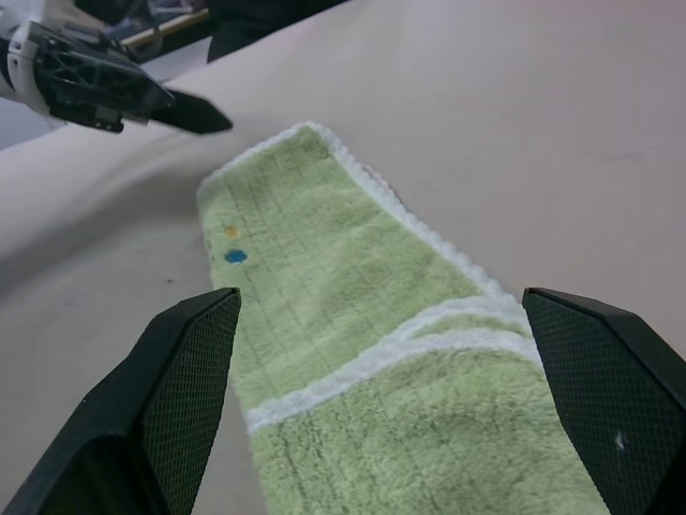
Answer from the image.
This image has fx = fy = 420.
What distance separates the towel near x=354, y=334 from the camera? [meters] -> The depth is 0.188 meters.
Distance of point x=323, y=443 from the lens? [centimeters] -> 15.2 centimeters or so.
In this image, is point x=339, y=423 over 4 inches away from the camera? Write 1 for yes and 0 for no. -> 1
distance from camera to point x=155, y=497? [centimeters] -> Approximately 6.0 centimeters.
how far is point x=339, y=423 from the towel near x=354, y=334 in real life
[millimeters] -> About 42 millimeters apart.
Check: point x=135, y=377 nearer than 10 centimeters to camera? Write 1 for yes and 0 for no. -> 1
